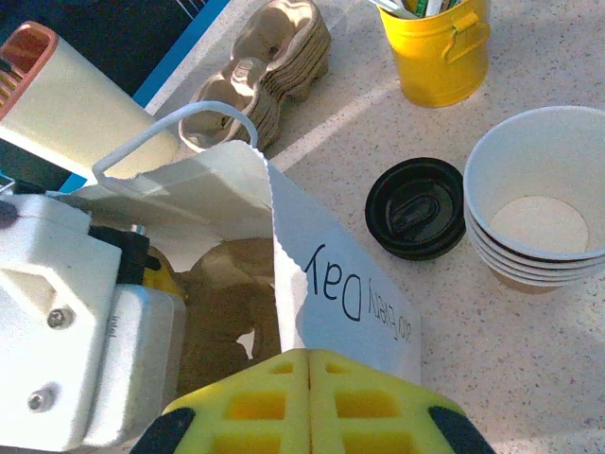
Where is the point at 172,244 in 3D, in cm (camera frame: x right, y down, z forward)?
(-7.6, 0.8, 21.4)

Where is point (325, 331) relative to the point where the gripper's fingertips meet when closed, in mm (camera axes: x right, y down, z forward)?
(6, -3, 25)

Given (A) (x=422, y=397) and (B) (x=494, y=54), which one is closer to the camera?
(A) (x=422, y=397)

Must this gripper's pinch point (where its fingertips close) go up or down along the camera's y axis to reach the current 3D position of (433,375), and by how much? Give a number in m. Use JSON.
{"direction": "down", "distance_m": 0.085}

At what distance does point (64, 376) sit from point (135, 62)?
2.352 feet

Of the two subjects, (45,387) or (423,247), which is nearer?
(45,387)

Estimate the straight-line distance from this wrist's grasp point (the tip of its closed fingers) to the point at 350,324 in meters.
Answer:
0.047

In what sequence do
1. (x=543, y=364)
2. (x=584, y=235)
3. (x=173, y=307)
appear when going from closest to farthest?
1. (x=173, y=307)
2. (x=584, y=235)
3. (x=543, y=364)

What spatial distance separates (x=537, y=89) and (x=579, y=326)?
0.225 m

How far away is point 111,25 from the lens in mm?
616

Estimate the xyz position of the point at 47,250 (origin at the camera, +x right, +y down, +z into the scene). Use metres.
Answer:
(-0.068, 0.005, 0.097)

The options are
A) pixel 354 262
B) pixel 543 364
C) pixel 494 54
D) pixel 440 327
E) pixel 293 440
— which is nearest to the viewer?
pixel 293 440

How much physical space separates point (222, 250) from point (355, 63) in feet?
1.179

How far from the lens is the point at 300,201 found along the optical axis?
0.125 m

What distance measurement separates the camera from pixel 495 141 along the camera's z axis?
0.214m

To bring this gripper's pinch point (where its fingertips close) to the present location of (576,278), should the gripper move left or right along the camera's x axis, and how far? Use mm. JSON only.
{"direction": "right", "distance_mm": 153}

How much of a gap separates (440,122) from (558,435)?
0.291 metres

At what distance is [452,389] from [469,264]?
10.6 centimetres

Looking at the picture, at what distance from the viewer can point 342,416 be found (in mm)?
71

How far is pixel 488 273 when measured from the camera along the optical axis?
0.316m

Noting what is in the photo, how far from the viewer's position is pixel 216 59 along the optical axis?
1.976 feet

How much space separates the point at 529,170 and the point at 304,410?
24.6 cm

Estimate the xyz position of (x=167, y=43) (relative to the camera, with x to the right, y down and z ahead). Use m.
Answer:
(-0.256, -0.354, 0.691)

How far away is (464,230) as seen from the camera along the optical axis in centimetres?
31.0

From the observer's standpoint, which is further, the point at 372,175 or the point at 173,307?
the point at 372,175

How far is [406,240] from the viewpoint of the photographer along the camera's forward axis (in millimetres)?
323

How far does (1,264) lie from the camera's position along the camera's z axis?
0.312ft
